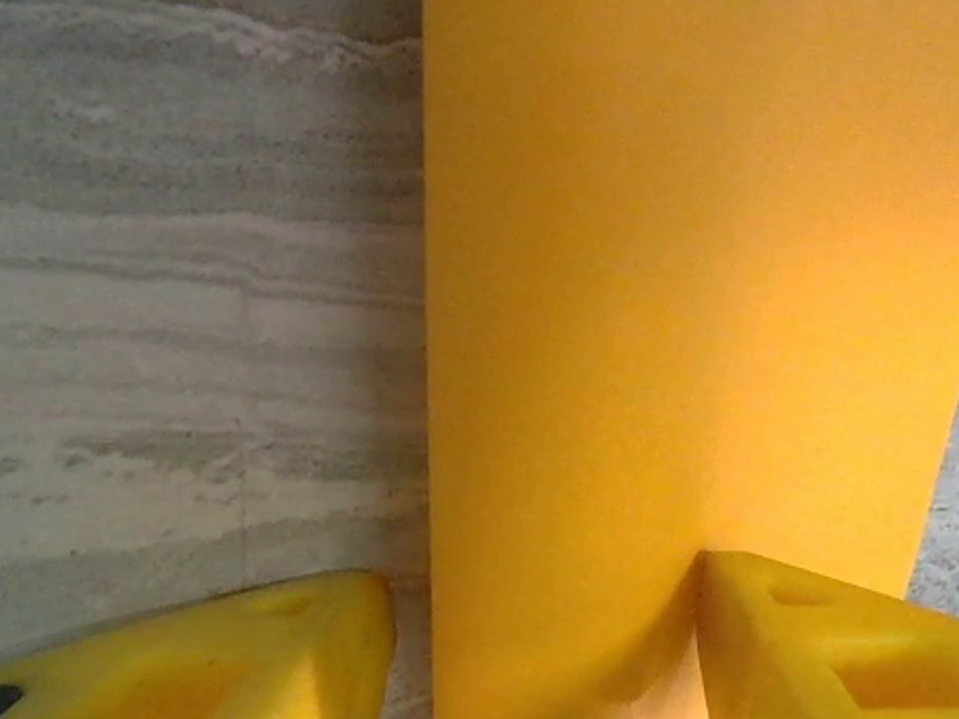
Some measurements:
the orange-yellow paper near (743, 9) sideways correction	1.9 centimetres right
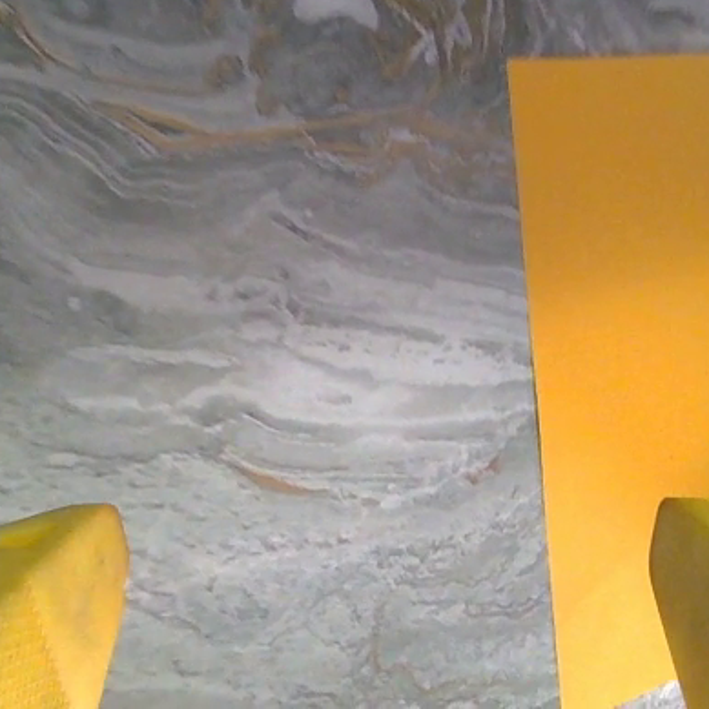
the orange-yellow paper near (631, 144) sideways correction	7.5 centimetres right
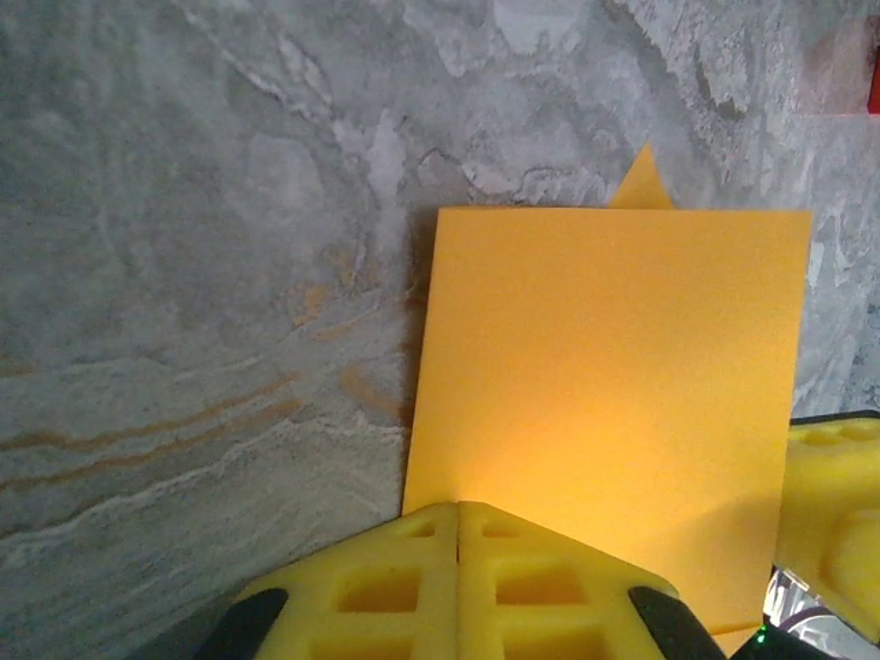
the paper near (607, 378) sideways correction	2.8 centimetres right
